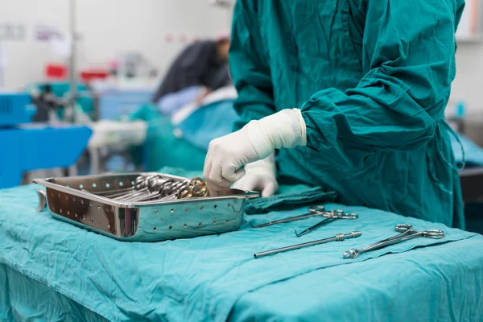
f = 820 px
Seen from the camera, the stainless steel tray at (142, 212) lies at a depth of 4.9 feet.
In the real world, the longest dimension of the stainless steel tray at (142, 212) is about 1.2 feet.
